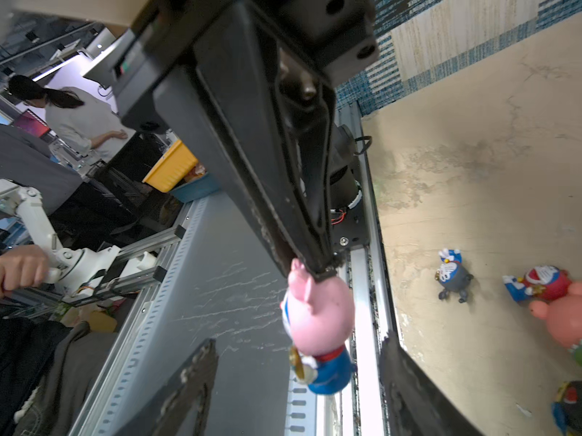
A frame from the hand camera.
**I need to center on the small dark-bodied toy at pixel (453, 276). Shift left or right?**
right

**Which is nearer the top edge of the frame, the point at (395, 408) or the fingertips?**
the fingertips

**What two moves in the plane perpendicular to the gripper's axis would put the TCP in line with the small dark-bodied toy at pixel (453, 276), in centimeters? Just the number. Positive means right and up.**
16.1, -7.9

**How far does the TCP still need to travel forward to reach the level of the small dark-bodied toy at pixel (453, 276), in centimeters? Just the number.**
13.5

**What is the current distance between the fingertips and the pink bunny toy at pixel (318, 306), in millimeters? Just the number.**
23

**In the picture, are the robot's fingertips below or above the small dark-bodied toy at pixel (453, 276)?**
below

